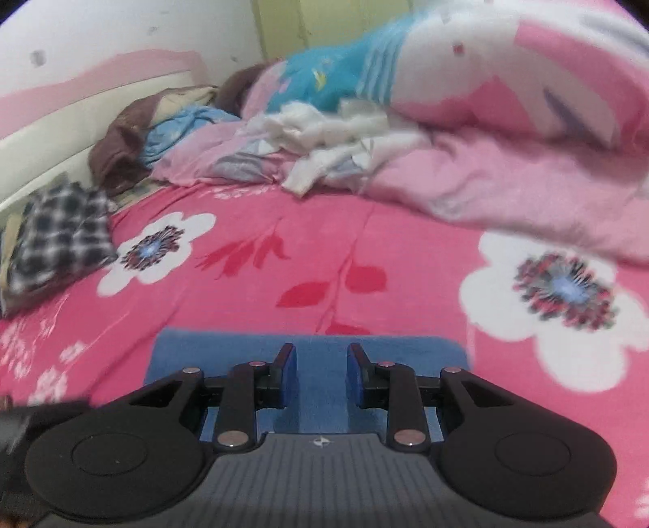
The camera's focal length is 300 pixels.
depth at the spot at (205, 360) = 166 millimetres
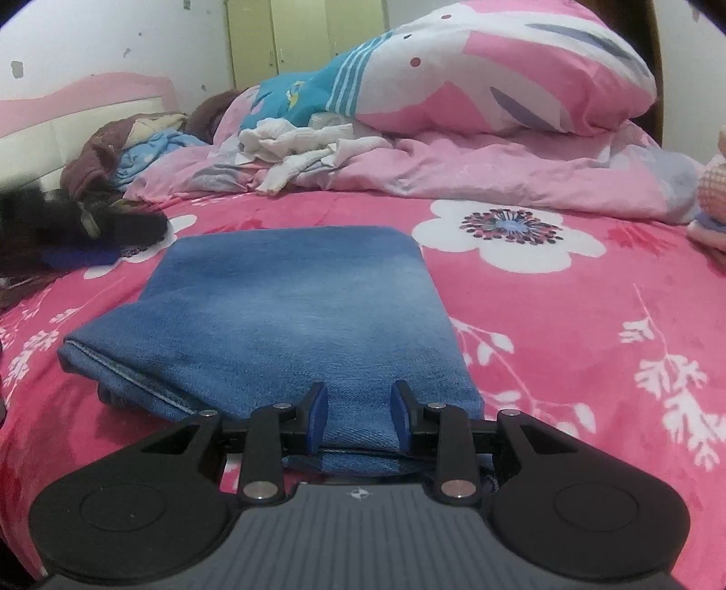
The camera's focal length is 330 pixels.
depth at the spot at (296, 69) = 1695 millimetres
